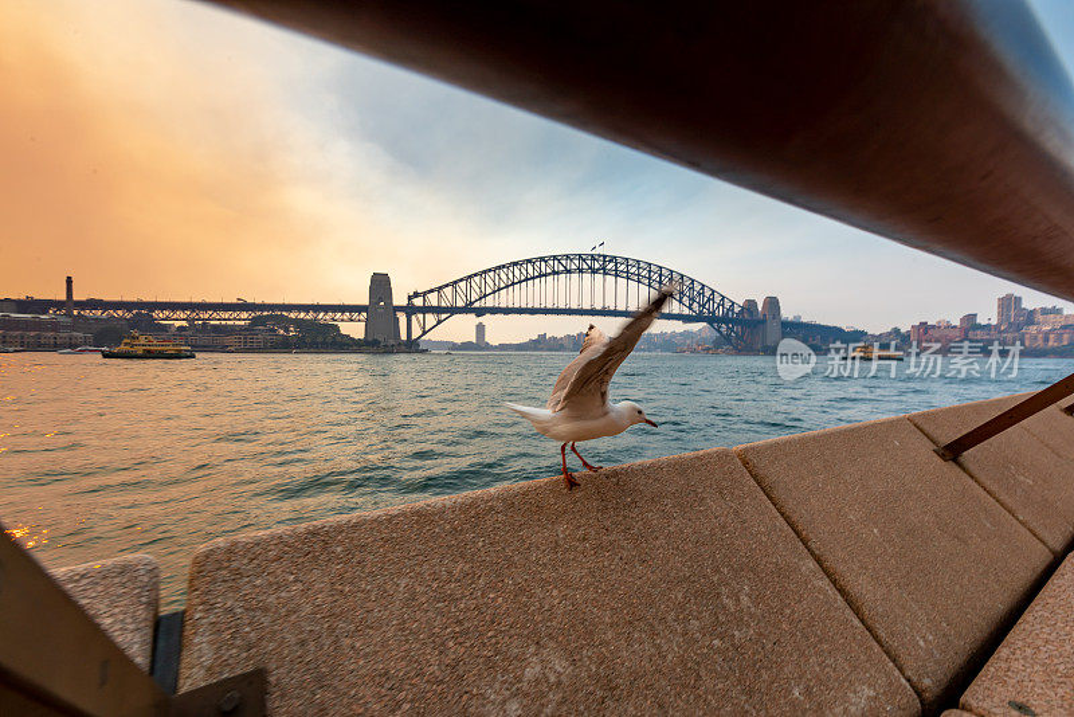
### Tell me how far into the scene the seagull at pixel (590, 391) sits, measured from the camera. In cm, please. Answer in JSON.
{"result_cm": 104.0}

